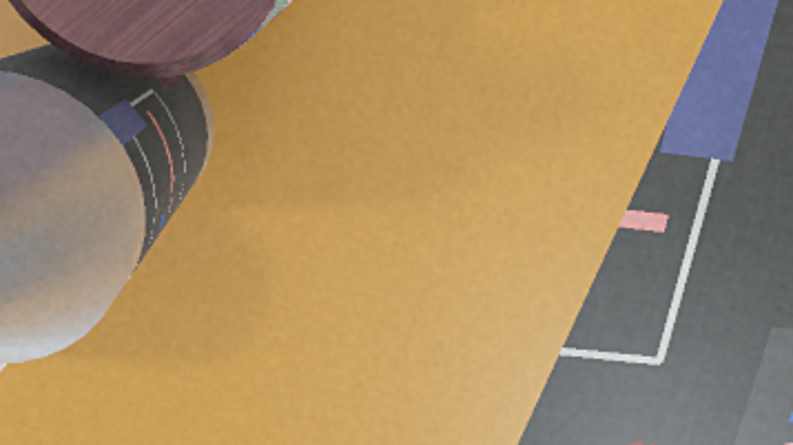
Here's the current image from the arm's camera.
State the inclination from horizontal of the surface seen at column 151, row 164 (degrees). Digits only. 90
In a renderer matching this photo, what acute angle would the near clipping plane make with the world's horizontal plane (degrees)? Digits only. 18
